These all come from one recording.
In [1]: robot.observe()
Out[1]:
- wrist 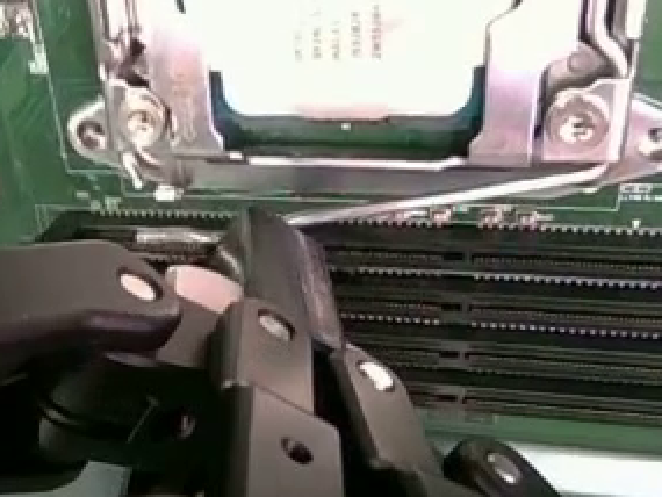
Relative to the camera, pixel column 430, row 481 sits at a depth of 10.3 cm.
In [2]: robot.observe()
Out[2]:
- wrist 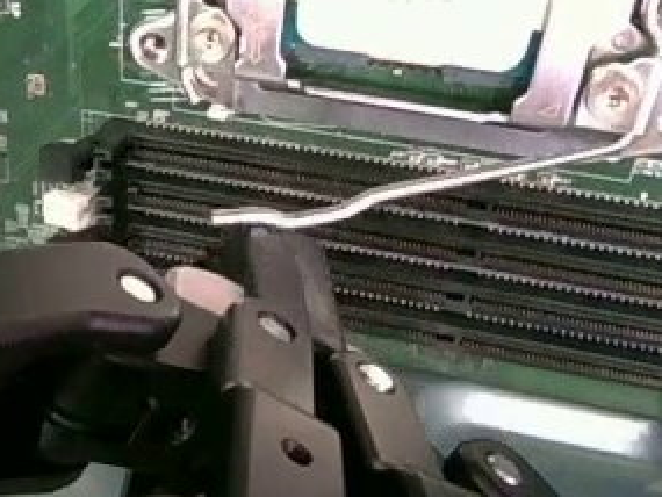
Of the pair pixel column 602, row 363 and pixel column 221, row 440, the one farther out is pixel column 602, row 363.
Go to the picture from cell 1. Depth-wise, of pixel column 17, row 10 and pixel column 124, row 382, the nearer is pixel column 124, row 382.
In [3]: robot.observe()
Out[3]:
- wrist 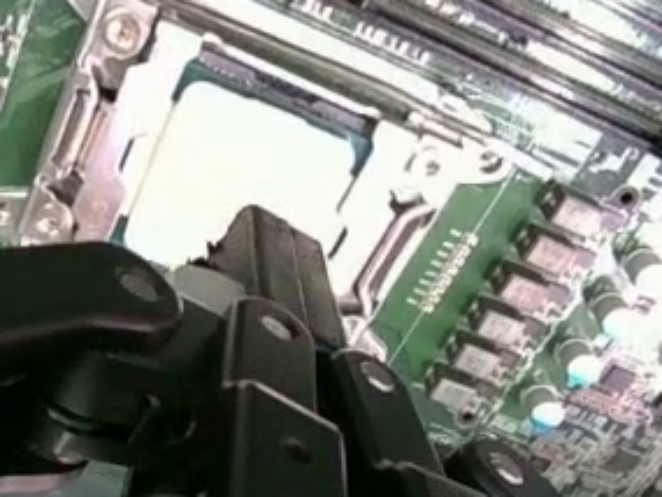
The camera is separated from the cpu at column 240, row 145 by 19.5 cm.
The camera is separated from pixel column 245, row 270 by 14.6 cm.
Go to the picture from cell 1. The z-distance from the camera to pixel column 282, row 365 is 11.2 cm.
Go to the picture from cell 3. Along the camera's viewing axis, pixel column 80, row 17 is 18.8 cm out.
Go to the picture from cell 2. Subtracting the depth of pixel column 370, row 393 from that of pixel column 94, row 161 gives 5.3 cm.
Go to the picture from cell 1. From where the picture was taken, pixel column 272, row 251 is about 14.6 cm away.
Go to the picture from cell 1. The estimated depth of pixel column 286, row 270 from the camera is 14.2 cm.
